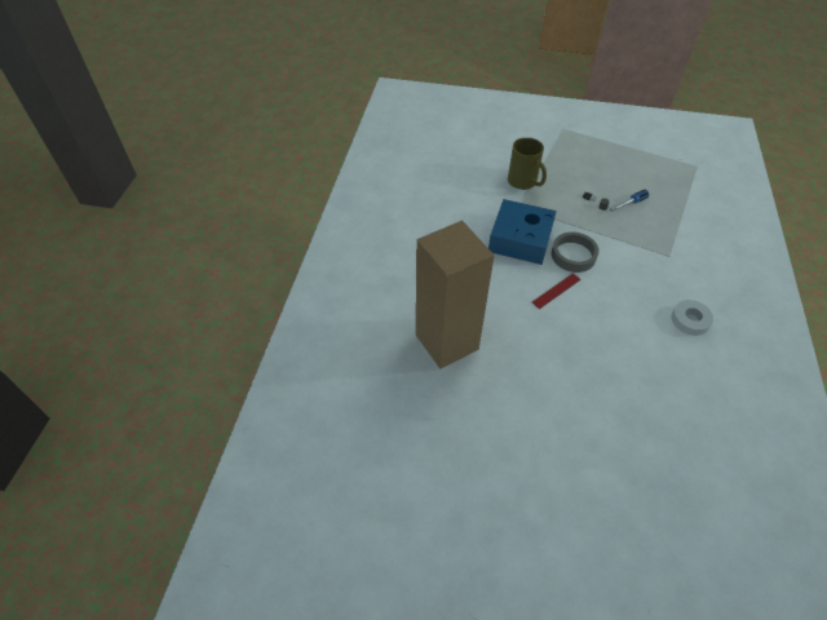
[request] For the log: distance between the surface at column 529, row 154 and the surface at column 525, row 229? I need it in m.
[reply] 0.243m
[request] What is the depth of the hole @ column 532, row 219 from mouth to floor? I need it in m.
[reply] 0.027m
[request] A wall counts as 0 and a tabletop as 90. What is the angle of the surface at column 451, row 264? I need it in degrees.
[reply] 90 deg
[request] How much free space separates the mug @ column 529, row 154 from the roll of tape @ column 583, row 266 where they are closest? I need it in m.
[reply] 0.139m
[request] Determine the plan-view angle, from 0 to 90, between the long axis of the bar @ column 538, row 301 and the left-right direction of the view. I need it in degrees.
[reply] 39 deg
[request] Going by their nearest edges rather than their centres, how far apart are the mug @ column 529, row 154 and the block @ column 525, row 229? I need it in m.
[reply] 0.084m
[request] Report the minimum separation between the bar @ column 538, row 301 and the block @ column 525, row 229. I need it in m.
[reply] 0.056m
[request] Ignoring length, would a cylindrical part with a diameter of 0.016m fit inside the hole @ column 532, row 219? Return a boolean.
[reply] true
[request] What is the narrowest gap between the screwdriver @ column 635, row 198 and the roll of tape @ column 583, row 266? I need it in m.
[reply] 0.113m
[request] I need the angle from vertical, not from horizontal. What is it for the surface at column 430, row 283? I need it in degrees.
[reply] 0 deg
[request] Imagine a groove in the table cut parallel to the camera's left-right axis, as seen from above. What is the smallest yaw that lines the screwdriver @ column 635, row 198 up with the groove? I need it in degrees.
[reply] 31 deg
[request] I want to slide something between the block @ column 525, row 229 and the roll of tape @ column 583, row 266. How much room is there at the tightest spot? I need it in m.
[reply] 0.011m
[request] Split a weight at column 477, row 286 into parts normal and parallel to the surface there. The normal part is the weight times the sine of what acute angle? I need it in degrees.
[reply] 0 deg
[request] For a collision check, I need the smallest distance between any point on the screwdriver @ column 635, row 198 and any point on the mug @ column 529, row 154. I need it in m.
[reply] 0.153m
